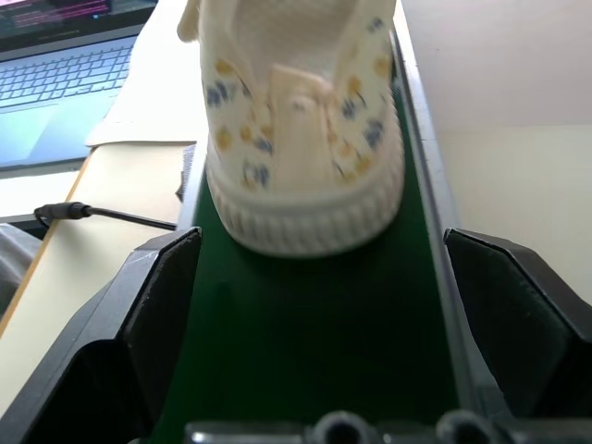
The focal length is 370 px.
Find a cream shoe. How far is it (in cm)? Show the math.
Position in the image: (302, 129)
Edge pixels: (209, 130), (396, 120)
Span in the image = √((396 − 209)² + (130 − 120)²) = 187 px
True span ≈ 5.7 cm
Distance = focal length × true span / span in the image = 370 × 5.7 / 187 = 11.3 cm
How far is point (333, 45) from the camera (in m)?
0.110
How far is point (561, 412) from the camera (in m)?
0.063
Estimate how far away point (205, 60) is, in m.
0.105
